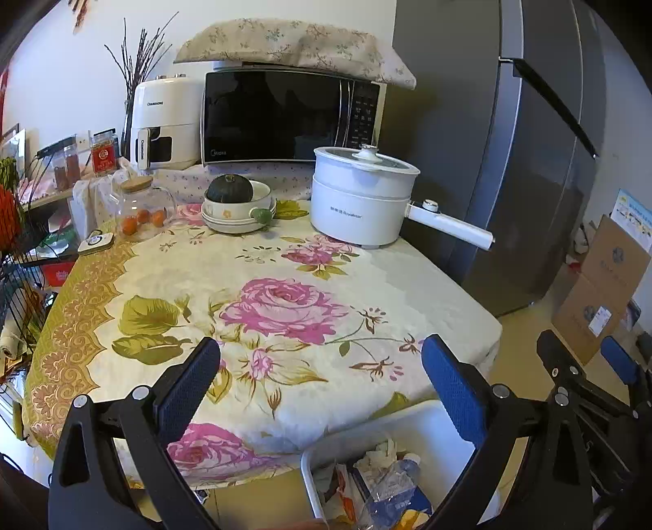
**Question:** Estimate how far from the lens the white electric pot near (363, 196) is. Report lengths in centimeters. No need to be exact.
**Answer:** Approximately 45 cm

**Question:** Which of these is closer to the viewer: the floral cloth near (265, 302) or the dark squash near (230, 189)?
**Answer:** The floral cloth

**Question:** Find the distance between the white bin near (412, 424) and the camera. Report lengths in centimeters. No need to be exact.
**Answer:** Approximately 31 cm

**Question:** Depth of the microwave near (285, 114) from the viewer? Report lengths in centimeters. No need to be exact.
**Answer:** Approximately 53 cm

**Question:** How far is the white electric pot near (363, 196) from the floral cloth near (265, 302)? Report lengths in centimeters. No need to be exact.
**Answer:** Approximately 26 cm

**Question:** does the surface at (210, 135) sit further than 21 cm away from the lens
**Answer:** Yes

